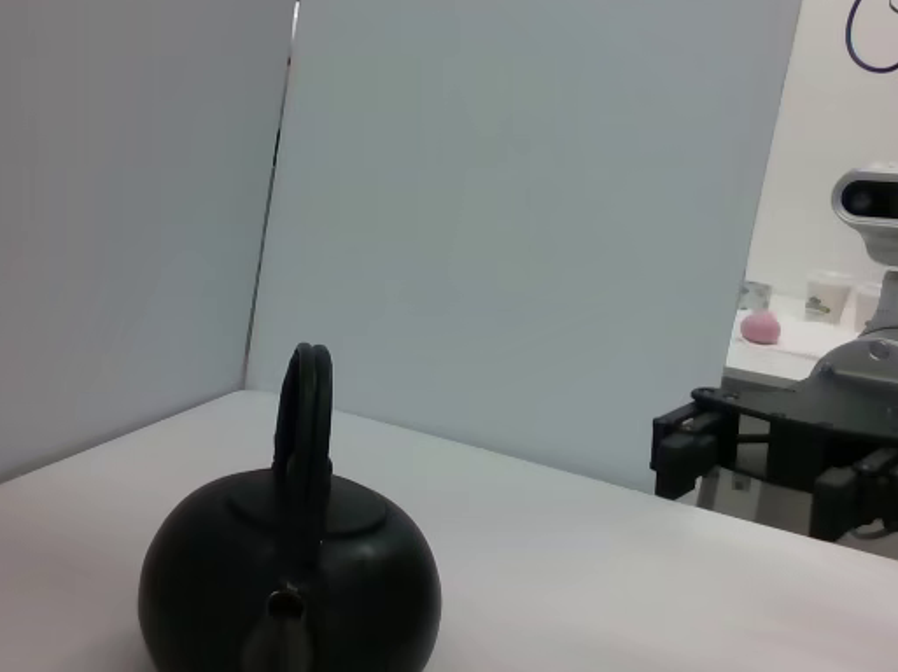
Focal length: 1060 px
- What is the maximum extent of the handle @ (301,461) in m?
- 0.083 meters.
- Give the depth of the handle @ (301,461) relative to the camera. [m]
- 0.451 meters.
